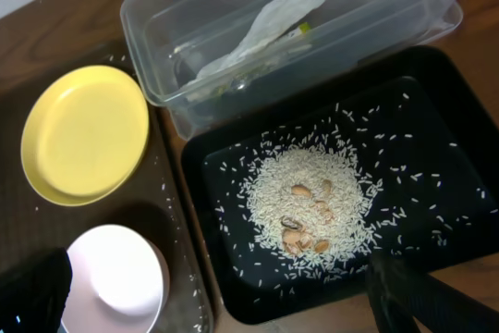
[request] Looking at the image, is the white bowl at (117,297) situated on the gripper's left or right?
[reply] Left
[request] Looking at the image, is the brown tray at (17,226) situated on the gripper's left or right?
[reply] Left
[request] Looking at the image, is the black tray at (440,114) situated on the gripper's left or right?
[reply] Right
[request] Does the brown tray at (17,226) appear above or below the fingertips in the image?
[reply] Above
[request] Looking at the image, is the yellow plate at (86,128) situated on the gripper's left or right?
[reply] Left
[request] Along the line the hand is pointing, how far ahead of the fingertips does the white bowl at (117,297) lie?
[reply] 16.9 cm
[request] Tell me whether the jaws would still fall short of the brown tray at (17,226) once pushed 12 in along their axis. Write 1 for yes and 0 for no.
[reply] 0
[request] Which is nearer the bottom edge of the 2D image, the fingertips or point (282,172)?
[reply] The fingertips
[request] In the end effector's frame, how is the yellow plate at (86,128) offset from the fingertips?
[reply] Left: 17.1 cm, then down: 4.8 cm, then forward: 30.5 cm
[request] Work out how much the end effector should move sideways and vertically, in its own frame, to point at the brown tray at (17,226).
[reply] Left: 26.0 cm, then down: 16.3 cm
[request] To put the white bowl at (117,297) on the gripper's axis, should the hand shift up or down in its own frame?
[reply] Down
